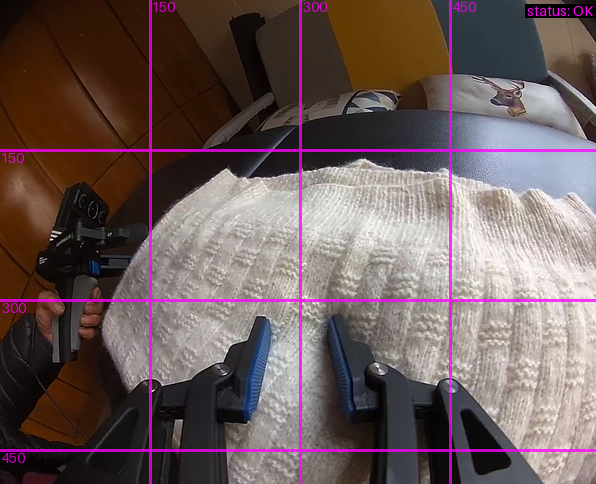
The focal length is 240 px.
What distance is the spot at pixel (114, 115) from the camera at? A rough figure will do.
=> 810 mm
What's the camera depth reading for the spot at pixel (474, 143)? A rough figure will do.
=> 215 mm
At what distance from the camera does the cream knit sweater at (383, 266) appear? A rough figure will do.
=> 117 mm
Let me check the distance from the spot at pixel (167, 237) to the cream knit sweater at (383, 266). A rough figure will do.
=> 179 mm
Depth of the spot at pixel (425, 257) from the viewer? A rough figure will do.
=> 112 mm
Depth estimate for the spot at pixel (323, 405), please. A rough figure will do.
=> 89 mm
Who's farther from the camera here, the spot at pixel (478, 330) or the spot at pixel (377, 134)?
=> the spot at pixel (377, 134)
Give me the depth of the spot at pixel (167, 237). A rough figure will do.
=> 196 mm
